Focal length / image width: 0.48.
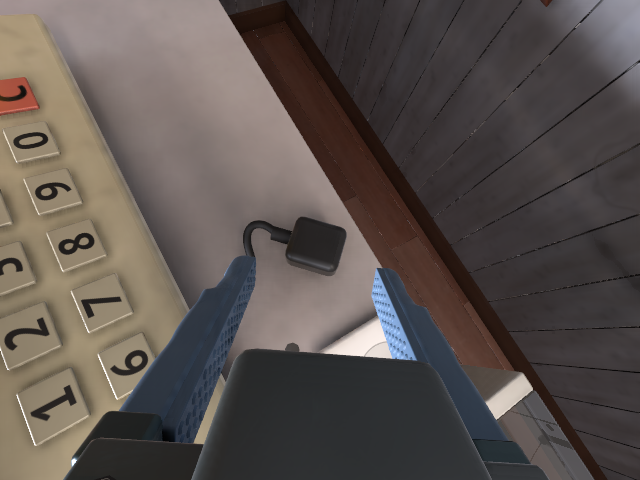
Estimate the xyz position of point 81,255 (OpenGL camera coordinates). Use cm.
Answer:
(-14.3, -0.9, -19.0)

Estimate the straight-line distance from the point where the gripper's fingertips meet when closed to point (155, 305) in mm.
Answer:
104

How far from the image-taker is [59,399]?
0.531ft

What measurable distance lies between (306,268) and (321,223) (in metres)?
0.04

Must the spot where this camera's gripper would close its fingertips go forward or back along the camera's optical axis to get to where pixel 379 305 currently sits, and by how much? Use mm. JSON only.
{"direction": "back", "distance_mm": 19}

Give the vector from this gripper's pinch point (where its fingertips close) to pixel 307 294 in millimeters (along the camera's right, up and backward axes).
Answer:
(-8, -25, -91)

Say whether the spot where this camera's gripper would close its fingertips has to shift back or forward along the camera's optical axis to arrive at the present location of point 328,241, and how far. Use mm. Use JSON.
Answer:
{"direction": "forward", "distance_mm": 60}

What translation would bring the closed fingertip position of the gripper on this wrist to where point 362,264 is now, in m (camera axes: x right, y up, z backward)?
(0.039, -0.002, -0.105)

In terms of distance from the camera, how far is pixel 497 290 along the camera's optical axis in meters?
1.12

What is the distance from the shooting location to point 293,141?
0.30 meters

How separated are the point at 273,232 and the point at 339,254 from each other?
0.167ft

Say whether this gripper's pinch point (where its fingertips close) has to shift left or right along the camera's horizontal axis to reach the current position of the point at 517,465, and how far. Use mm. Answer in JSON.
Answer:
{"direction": "right", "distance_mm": 39}

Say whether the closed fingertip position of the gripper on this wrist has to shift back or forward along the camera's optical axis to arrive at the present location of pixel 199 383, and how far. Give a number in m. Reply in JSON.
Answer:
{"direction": "back", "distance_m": 0.083}

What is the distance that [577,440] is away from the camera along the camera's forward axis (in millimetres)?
1101

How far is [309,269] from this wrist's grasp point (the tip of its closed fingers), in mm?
67

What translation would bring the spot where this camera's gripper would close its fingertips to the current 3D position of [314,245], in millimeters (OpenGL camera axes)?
(-1, 15, -59)

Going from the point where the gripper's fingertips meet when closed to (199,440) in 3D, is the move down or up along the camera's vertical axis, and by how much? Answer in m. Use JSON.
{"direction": "down", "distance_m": 0.092}

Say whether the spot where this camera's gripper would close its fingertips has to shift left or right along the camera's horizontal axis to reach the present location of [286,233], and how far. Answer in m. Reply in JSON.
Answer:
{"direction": "left", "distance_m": 0.022}

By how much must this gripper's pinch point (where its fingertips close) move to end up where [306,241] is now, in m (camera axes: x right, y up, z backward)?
(-0.007, 0.018, -0.060)

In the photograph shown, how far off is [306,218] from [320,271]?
0.04 metres
